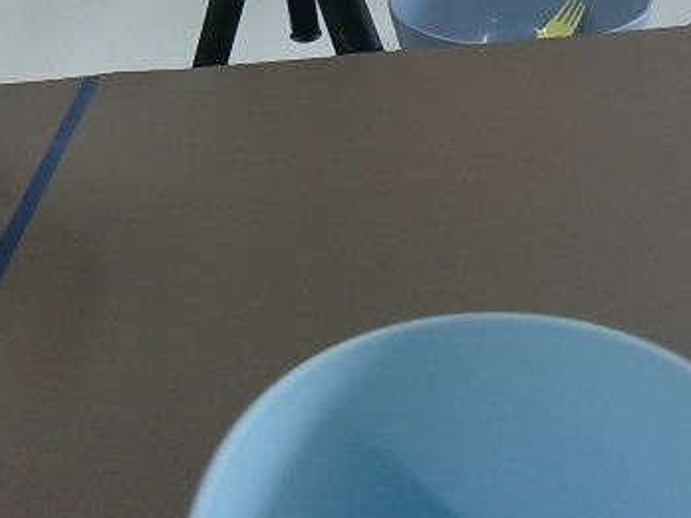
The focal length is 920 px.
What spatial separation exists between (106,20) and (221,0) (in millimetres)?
394

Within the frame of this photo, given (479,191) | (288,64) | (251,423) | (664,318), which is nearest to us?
(251,423)

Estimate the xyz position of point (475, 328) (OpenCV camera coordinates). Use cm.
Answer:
(2.4, 1.3, 17.4)

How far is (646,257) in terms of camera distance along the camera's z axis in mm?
388

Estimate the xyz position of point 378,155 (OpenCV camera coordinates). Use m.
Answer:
(0.017, -0.054, 0.482)

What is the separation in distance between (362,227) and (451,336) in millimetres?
255

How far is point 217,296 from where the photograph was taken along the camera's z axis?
39.6cm

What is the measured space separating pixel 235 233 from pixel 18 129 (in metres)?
0.18

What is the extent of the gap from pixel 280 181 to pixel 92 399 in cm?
15.8

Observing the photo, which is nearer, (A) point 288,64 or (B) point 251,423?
(B) point 251,423

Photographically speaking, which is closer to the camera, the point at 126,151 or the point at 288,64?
the point at 126,151

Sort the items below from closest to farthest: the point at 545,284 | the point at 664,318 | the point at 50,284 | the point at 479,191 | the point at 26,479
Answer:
1. the point at 26,479
2. the point at 664,318
3. the point at 545,284
4. the point at 50,284
5. the point at 479,191

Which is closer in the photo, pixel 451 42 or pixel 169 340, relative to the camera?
pixel 169 340

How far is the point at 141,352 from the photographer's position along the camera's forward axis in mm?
371

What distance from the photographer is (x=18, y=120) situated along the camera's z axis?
552 millimetres

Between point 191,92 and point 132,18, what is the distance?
1.472 feet

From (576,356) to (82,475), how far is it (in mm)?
208

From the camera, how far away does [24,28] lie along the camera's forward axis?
0.97 metres

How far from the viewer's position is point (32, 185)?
489 millimetres

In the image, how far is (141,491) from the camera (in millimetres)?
315

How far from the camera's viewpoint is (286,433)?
0.17 m

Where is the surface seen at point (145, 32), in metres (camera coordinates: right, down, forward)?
(-0.200, -0.228, 0.933)

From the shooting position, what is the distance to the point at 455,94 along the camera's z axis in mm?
532
